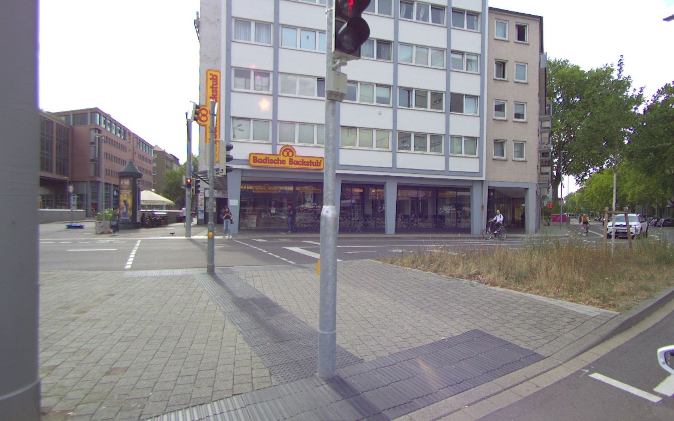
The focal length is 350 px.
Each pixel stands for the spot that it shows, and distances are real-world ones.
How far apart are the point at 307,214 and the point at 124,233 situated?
11.0 m

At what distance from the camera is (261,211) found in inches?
1132

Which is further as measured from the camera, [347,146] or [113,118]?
[113,118]

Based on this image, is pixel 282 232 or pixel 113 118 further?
pixel 113 118

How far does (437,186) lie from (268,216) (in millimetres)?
14035

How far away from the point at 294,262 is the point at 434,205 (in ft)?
65.8

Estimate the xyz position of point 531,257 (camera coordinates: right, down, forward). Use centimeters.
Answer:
(390, 87, 703)

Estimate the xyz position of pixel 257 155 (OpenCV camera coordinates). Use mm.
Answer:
(-4798, -3247, 20176)

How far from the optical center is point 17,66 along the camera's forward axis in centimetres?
223

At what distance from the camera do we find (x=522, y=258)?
23.9ft

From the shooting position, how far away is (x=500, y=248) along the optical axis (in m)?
8.70

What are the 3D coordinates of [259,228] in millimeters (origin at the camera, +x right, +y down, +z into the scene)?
(-4745, 875, 20597)

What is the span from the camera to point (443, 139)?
23.6 m

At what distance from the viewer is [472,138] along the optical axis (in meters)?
24.4

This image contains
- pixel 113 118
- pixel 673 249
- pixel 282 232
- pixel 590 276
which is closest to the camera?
pixel 590 276

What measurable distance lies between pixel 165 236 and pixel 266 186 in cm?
935

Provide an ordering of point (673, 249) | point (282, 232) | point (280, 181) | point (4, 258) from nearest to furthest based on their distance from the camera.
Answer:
1. point (4, 258)
2. point (673, 249)
3. point (282, 232)
4. point (280, 181)

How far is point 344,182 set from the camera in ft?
98.2

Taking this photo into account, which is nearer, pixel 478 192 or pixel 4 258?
pixel 4 258

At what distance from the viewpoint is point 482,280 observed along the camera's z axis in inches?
255

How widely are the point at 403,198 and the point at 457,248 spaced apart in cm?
1927

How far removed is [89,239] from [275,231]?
8.51 meters

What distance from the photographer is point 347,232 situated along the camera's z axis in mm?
20076
